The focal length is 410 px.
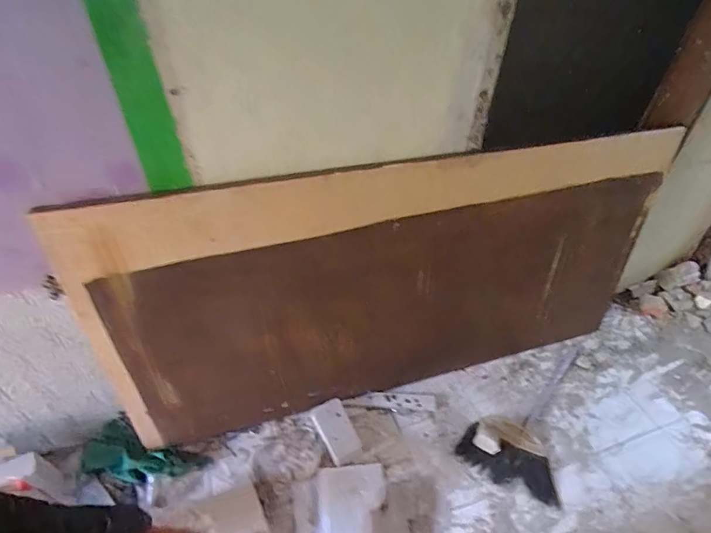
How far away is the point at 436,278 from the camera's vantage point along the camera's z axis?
4.832ft

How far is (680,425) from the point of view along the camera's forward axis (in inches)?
59.23

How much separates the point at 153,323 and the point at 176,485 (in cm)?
53.9

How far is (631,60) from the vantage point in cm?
128.3

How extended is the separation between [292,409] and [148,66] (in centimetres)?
115.9

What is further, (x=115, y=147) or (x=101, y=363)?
(x=101, y=363)

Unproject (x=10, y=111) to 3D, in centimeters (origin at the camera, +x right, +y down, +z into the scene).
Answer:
(-60.0, -27.0, 72.1)

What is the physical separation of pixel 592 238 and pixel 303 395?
118.3 cm

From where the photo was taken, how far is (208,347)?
1.311 metres

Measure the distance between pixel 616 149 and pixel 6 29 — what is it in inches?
58.55

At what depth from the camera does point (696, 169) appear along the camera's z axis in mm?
1689

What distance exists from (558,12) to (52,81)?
1136 millimetres

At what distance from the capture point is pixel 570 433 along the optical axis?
4.841 ft

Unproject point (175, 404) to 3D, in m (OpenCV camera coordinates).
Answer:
(-0.589, 0.450, 1.355)

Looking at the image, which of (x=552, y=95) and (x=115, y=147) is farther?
(x=552, y=95)

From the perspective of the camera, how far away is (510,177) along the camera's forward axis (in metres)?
1.230

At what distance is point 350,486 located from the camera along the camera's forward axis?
1300mm

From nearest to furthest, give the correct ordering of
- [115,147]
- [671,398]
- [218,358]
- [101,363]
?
1. [115,147]
2. [101,363]
3. [218,358]
4. [671,398]

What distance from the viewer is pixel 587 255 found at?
1546mm

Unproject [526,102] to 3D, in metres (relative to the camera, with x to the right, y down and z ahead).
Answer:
(0.514, -0.494, 1.250)

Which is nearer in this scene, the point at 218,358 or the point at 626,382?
the point at 218,358

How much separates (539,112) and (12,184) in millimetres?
1381

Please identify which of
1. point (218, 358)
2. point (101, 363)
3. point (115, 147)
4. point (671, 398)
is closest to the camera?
point (115, 147)
